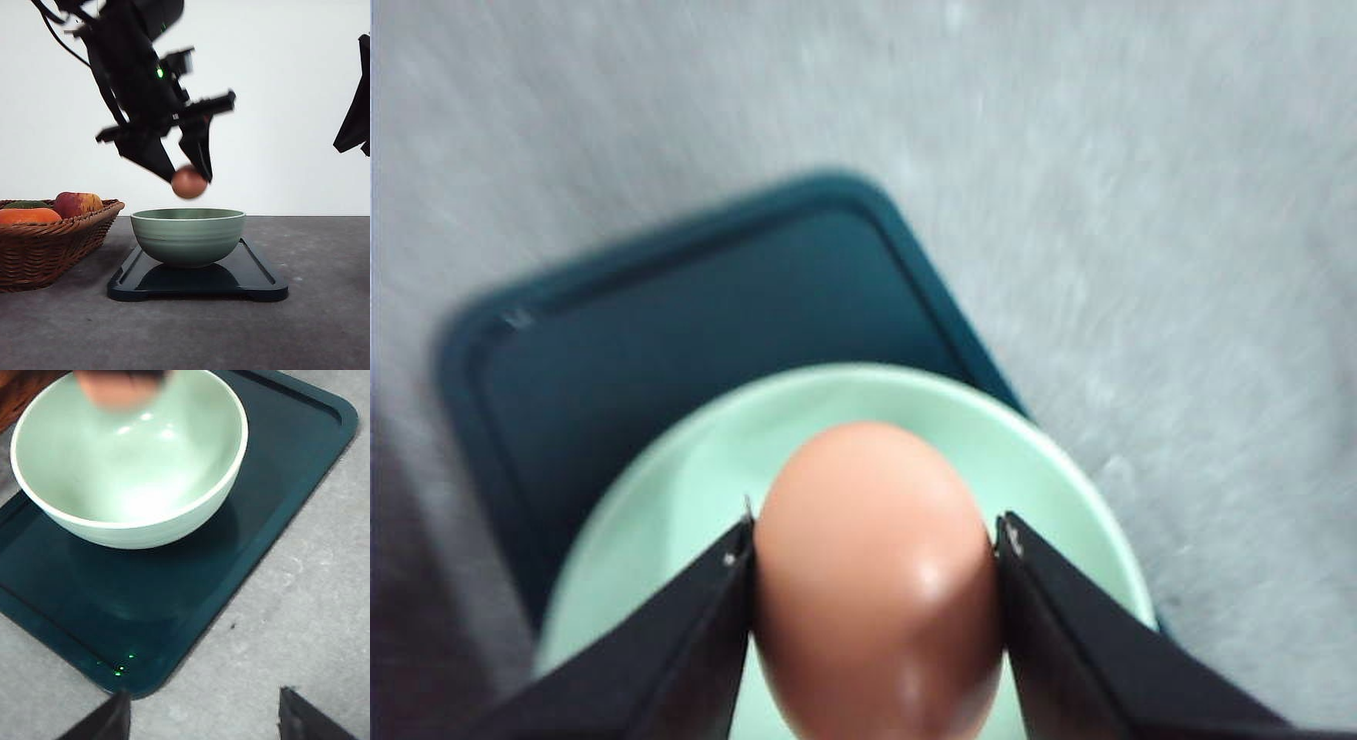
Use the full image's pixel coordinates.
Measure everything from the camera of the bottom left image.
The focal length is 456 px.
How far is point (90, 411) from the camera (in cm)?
29.5
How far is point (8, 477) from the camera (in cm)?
33.2
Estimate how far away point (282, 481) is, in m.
0.315
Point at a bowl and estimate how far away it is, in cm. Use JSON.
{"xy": [129, 452], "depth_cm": 31.2}
